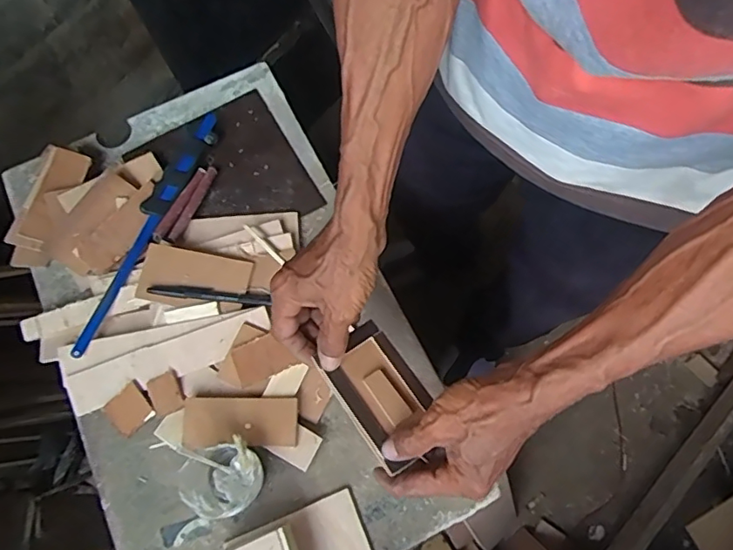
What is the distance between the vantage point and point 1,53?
37.68 inches

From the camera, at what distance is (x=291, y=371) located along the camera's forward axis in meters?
0.527

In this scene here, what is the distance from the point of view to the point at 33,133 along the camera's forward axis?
1.093 meters

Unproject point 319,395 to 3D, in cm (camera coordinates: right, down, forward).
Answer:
(-4.7, 12.0, 53.5)

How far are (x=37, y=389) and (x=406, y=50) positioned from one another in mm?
893

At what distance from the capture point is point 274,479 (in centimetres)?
51.9

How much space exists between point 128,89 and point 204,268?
2.819ft

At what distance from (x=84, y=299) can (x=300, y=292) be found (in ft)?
0.966

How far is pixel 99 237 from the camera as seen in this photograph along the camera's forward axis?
572 millimetres

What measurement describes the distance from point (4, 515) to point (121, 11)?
0.947 m

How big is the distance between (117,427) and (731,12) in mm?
567

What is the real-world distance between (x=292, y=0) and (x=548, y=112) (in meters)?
0.775

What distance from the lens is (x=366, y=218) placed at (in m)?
0.385

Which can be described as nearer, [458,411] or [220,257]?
[458,411]

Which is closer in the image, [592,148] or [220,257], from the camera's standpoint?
[592,148]

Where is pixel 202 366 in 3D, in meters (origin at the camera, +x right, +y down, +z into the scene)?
(-0.165, 0.092, 0.542)

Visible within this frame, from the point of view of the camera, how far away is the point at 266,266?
0.569 metres

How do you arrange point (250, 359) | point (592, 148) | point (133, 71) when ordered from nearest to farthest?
point (592, 148)
point (250, 359)
point (133, 71)

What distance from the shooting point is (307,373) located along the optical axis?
53.2 centimetres

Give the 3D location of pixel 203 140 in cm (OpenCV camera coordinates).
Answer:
(-19.0, -15.6, 62.4)

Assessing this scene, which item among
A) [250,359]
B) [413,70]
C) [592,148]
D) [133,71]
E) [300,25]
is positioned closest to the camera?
[413,70]

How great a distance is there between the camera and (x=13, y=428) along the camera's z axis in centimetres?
92.2

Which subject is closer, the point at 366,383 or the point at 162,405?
the point at 366,383
